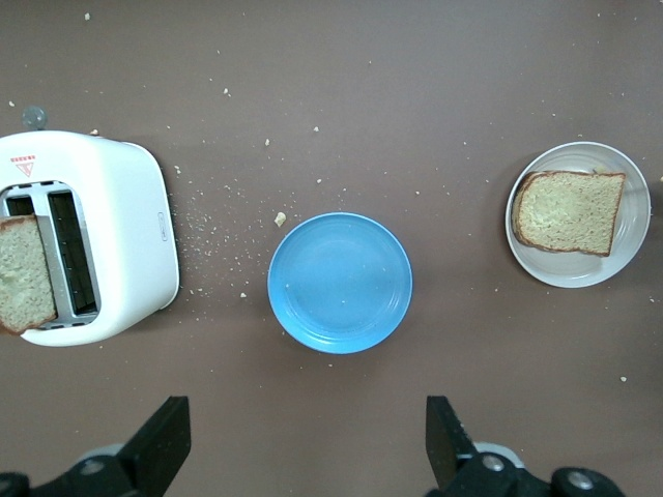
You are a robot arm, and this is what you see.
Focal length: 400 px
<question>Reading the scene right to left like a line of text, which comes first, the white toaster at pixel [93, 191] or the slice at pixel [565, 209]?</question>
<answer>The slice.</answer>
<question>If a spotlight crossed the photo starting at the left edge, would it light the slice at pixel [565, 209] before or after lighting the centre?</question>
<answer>After.</answer>
